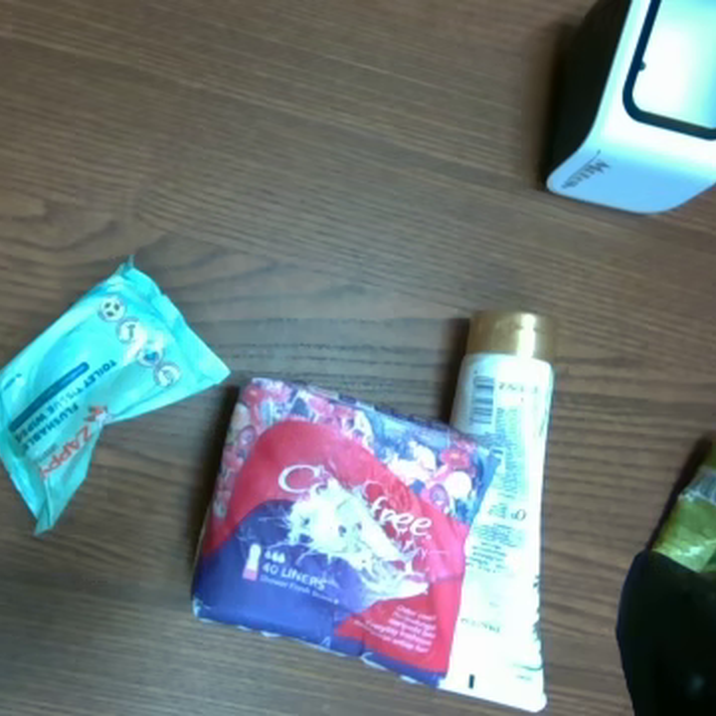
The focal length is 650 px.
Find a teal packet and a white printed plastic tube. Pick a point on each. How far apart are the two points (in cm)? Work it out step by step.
Teal packet: pixel (118, 360), depth ~ 33.0 cm
White printed plastic tube: pixel (508, 370), depth ~ 34.0 cm
Gap in the image plane ~ 20.3 cm
Depth gap = 34.0 - 33.0 = 1.0 cm
Straight-line distance = sqrt(gap in the image plane**2 + depth gap**2) = sqrt(20.3**2 + 1.0**2) = 20.3 cm
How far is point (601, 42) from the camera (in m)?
0.367
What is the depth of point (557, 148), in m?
0.393
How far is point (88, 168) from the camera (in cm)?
36.4
